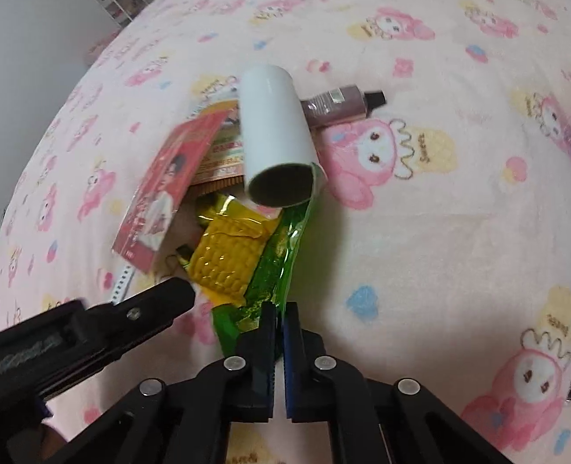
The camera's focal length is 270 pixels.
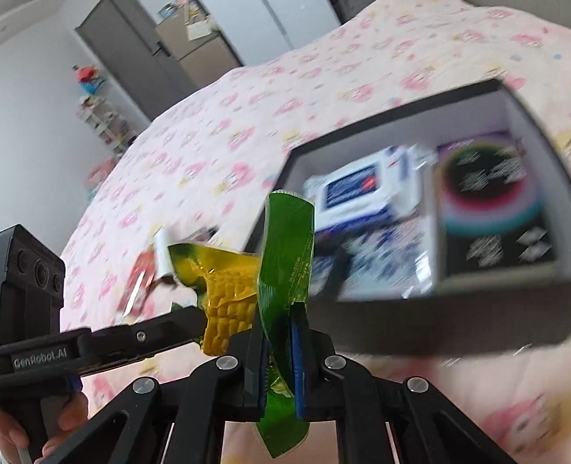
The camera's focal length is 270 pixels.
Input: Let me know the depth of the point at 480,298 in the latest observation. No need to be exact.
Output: ~12 cm
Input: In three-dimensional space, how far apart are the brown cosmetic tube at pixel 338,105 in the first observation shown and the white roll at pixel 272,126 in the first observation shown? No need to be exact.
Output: ~7 cm
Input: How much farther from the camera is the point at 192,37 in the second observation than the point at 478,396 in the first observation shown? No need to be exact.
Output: 149 cm
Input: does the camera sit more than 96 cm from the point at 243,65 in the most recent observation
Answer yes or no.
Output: Yes
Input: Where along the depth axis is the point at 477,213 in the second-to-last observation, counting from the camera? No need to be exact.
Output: ~13 cm
